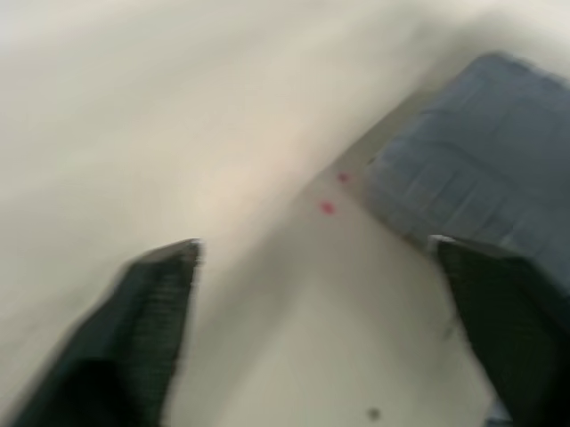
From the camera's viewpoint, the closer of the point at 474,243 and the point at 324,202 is the point at 474,243.
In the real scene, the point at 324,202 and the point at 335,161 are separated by 3.1cm, point to point.
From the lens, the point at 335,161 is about 21.5cm away.
